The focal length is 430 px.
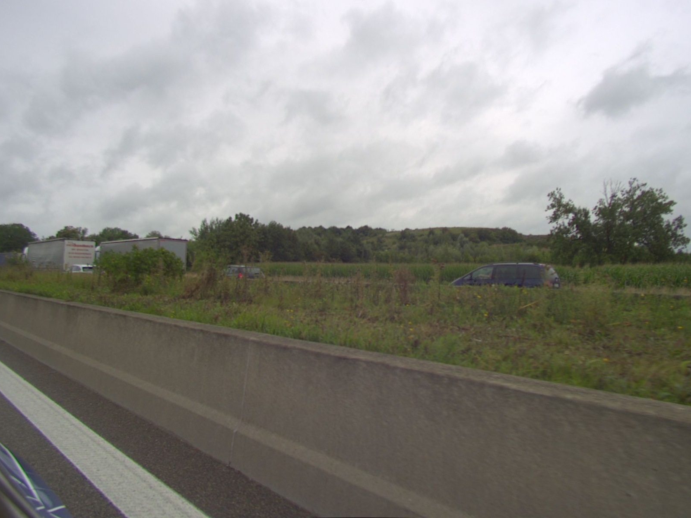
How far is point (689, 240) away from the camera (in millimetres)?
76920

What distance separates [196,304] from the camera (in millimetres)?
6653

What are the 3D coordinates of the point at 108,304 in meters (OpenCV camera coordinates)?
(-3.47, 0.65, 6.48)

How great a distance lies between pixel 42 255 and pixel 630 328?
5397 centimetres

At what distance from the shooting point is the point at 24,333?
7.86 meters

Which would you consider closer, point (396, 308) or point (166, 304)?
point (396, 308)

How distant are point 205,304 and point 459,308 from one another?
393cm

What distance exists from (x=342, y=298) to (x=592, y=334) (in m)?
3.60

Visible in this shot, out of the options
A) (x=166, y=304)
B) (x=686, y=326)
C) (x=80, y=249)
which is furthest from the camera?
(x=80, y=249)

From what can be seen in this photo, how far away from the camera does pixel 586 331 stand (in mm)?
3473

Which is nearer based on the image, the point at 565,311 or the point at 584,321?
the point at 584,321

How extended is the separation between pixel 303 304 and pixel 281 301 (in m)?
0.44

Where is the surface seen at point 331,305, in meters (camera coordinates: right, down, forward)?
(-0.18, 0.60, 5.70)

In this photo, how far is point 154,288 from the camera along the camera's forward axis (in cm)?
858

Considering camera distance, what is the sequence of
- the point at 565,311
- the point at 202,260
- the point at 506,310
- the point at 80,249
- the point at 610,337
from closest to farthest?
the point at 610,337 → the point at 565,311 → the point at 506,310 → the point at 202,260 → the point at 80,249

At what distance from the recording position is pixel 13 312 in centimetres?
856

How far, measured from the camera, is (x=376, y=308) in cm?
528

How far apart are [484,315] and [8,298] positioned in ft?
31.2

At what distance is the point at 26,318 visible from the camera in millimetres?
7835

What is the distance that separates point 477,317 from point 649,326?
147 cm

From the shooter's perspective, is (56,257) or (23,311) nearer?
(23,311)

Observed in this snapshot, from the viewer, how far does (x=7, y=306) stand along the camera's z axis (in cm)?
904

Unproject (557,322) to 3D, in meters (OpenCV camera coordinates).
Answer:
(1.89, 0.55, 3.75)
